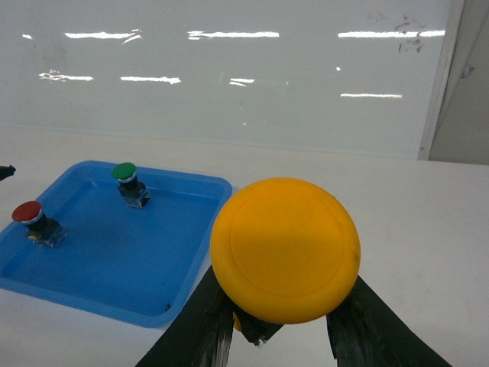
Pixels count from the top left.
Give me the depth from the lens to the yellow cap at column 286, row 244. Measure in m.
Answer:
Depth: 0.073 m.
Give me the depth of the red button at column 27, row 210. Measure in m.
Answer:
Depth: 0.432 m.
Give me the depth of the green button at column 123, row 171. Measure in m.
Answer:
Depth: 0.478 m.
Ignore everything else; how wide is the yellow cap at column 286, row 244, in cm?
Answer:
3.6 cm, roughly.
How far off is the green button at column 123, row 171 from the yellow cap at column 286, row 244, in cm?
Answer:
Roughly 45.7 cm.
